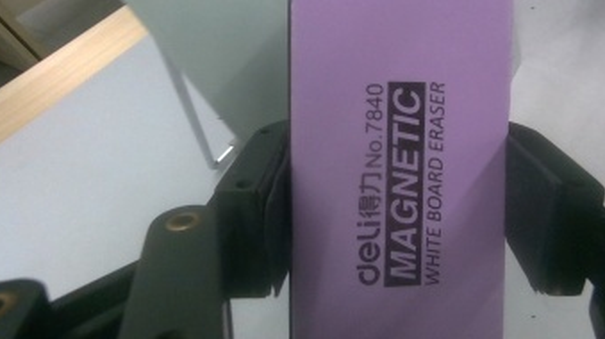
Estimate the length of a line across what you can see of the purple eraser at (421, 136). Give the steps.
Physical span ≈ 4.4 cm
Edge pixels: (291, 136), (505, 136)
Apparent span = 505 - 291 = 214 px
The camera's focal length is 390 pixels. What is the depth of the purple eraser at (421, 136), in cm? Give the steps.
Distance from the camera = focal length * physical span / apparent span = 390 * 4.4 / 214 = 8.0 cm
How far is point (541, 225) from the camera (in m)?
0.070
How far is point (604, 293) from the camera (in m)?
0.063
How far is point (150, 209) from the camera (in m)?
0.255
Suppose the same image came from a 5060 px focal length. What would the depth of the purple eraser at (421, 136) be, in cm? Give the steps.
Distance from the camera = focal length * physical span / apparent span = 5060 * 4.4 / 214 = 104.0 cm
